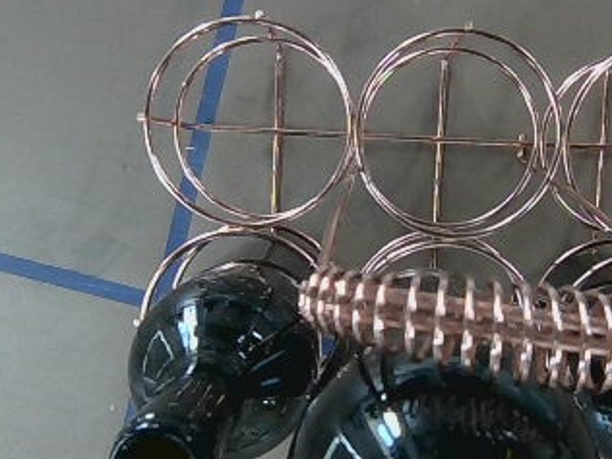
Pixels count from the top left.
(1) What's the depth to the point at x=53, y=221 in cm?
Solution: Around 50.6 cm.
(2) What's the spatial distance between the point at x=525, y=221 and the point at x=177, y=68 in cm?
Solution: Around 20.5 cm.
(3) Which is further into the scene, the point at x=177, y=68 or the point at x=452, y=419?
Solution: The point at x=177, y=68.
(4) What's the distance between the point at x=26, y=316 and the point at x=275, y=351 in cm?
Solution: Around 23.5 cm.
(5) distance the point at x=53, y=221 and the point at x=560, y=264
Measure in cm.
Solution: Around 27.4 cm.
